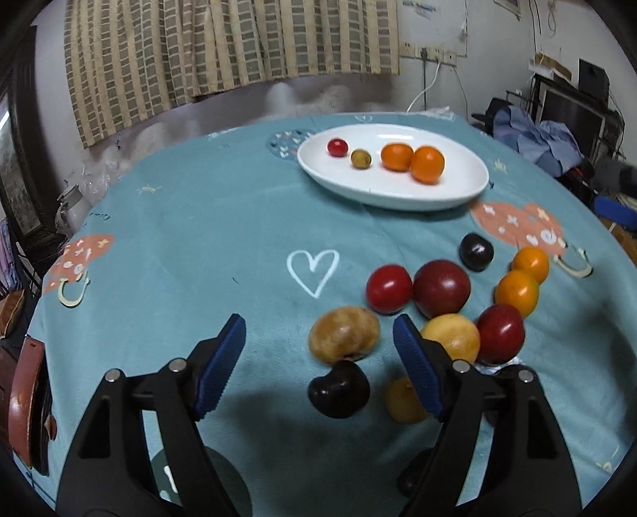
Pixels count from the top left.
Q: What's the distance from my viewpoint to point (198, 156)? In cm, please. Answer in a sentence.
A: In camera coordinates, point (198, 156) has a depth of 41.4 cm.
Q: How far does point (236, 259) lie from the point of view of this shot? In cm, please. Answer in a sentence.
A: Measured from the camera, point (236, 259) is 20.9 cm away.
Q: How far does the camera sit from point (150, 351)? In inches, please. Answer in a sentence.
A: From where the picture was taken, point (150, 351) is about 5.6 in away.
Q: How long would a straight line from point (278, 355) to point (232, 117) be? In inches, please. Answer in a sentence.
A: As the crow flies, point (278, 355) to point (232, 117) is 40.9 in.
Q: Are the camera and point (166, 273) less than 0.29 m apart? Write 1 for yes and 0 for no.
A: 1
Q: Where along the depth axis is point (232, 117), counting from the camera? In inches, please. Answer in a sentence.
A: In camera coordinates, point (232, 117) has a depth of 34.9 in.
